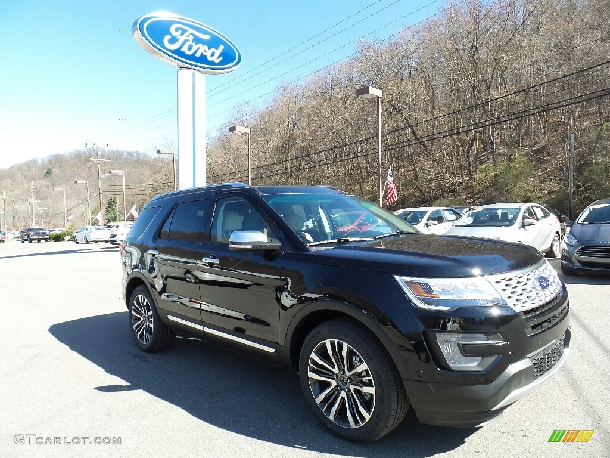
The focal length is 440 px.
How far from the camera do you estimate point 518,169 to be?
2955cm

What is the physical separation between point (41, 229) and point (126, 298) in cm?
5567

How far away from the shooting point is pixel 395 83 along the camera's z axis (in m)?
36.8

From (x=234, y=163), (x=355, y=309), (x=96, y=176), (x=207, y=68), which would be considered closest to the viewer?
(x=355, y=309)

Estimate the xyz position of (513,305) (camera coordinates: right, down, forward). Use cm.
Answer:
(127, 46, 268)

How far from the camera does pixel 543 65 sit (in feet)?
97.2

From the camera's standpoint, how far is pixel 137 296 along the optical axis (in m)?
5.29

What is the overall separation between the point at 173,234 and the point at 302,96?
4457 cm

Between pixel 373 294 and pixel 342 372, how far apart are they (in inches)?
24.6

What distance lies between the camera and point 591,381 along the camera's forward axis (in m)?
3.88

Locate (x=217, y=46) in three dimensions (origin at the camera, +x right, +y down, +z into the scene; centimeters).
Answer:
(-346, -721, 1745)

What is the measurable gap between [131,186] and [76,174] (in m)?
15.5

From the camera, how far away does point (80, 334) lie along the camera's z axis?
6.14 metres

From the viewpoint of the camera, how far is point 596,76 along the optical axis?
90.4ft

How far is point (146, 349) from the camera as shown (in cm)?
510

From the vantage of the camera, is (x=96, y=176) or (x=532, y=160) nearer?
(x=532, y=160)

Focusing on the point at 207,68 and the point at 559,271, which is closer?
the point at 559,271

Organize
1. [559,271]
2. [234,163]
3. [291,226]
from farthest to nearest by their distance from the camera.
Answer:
[234,163] > [559,271] > [291,226]

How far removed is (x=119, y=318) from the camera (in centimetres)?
713

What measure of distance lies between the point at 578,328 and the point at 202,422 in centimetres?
480

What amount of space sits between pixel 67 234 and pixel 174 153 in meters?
25.9

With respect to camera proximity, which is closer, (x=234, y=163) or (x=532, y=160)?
(x=532, y=160)

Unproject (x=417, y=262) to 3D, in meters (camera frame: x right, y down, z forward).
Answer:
(0.70, 0.21, 2.76)
